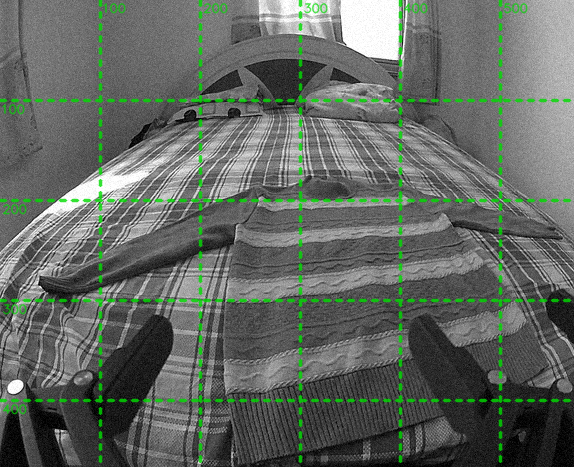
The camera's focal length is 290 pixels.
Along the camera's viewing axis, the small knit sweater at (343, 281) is 38.0 centimetres out.
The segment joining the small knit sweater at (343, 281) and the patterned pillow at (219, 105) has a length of 157.3 centimetres.
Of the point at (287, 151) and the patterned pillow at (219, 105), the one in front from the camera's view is the point at (287, 151).
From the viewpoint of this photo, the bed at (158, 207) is 61.1 centimetres away.
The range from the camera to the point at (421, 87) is 169.0 centimetres.
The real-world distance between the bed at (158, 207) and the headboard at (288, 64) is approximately 160.8 centimetres.
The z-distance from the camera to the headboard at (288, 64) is 172.6 centimetres.
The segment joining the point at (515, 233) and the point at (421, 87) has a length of 166.9 centimetres.
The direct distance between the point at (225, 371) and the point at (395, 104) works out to 163.8 centimetres.
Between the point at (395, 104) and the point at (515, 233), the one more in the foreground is the point at (515, 233).
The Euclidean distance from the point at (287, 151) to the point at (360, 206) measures 45.1 centimetres.
